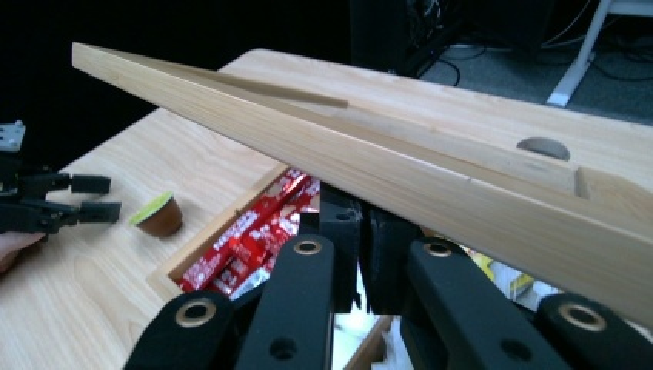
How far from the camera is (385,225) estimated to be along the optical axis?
0.257ft

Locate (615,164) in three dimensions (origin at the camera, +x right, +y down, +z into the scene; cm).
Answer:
(28.5, -2.2, 32.5)

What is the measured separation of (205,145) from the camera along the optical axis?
46.8 centimetres

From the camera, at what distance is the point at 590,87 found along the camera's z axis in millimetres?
1379

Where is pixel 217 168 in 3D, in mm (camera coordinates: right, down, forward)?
(-137, -22, 427)

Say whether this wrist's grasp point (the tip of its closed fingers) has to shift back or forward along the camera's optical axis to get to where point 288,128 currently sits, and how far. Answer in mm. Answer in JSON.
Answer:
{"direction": "back", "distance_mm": 22}

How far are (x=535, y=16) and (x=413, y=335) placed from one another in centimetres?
166.5

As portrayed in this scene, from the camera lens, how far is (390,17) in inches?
57.95

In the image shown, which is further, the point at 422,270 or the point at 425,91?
the point at 425,91

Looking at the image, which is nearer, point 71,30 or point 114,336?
point 114,336

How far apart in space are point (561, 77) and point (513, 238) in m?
1.805

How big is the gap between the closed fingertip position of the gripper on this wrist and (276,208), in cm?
15.3

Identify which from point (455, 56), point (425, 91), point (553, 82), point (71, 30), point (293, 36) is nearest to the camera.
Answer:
point (425, 91)

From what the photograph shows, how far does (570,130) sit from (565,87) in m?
1.274

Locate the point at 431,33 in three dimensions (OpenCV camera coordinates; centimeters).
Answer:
(54.7, -78.2, 170.1)

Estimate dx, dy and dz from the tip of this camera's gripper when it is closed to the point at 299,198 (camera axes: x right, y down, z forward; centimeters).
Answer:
(-2.9, 0.1, 15.2)

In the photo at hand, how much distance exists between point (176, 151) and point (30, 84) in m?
0.563

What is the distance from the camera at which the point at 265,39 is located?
1.218m

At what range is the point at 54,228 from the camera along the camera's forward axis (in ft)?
1.092

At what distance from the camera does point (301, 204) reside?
258 mm

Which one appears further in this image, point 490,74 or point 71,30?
point 490,74

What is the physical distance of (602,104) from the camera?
1.299 meters

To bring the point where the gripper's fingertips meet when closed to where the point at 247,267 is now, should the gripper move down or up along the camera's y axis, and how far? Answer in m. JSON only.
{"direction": "down", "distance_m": 0.052}

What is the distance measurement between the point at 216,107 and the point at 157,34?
1005 mm

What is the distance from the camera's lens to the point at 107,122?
0.894m

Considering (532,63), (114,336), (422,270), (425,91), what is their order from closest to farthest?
(422,270), (114,336), (425,91), (532,63)
